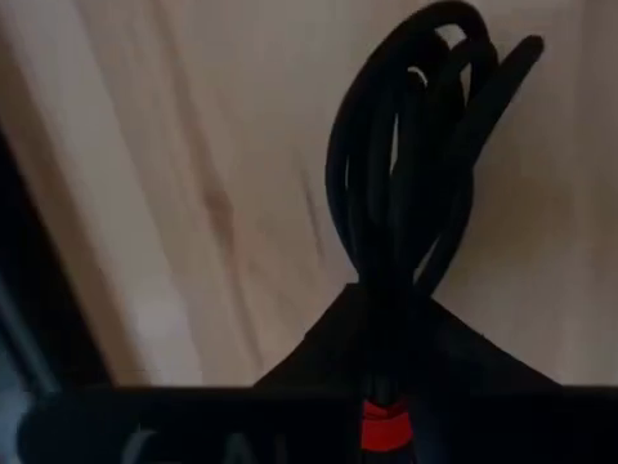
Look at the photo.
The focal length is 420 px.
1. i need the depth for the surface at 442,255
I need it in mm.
90
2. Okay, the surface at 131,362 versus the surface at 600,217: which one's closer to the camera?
surface at 600,217
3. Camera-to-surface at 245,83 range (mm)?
98
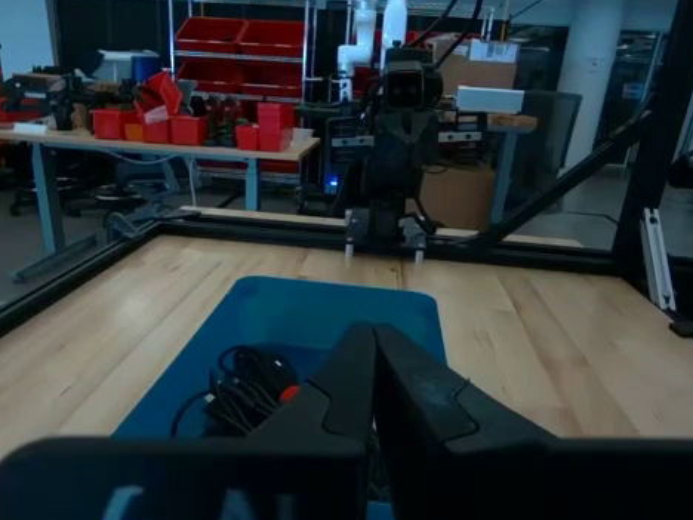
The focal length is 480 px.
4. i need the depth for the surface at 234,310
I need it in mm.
437
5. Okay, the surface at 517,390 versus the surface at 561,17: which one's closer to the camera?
surface at 517,390
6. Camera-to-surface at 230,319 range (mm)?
430
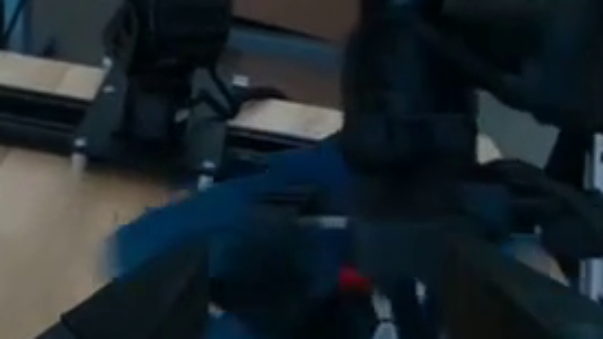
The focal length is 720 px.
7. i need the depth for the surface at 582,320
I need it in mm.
78
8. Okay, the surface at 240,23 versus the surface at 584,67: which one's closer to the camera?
surface at 584,67
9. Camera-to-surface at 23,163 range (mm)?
581
